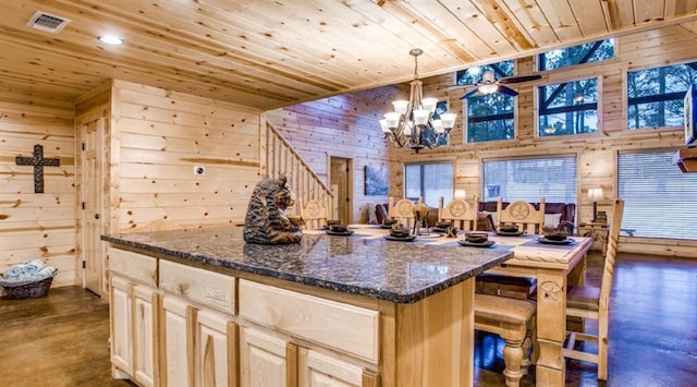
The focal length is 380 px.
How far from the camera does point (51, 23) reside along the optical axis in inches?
110

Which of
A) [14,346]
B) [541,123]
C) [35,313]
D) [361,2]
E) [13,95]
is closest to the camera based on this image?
[361,2]

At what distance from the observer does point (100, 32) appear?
9.77 ft

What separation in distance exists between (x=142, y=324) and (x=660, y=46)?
31.5 ft

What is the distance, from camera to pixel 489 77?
17.0 feet

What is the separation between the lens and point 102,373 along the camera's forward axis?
102 inches

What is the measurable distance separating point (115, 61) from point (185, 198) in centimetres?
179

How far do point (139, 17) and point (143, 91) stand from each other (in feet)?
6.13

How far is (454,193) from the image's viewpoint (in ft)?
31.2

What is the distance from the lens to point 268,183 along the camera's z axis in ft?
6.61

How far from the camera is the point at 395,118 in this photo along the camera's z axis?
13.9 feet

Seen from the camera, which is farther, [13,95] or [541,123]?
[541,123]

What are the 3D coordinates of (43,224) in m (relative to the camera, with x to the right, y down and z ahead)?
(-3.94, 0.39, 4.90)

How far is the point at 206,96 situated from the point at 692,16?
4.84 metres

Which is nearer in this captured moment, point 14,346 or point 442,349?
point 442,349

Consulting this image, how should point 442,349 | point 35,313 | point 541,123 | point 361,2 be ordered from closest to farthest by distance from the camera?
point 442,349 → point 361,2 → point 35,313 → point 541,123

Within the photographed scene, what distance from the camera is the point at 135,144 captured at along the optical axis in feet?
14.2

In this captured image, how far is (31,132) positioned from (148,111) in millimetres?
1652

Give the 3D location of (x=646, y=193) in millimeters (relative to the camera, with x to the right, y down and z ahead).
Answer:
(5931, 0, 7555)

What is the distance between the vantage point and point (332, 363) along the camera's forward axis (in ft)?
4.05

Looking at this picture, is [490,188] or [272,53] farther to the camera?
[490,188]

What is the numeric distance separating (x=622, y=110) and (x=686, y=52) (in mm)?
1377

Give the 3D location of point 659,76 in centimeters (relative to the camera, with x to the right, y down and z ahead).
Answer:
(610, -229, 745)
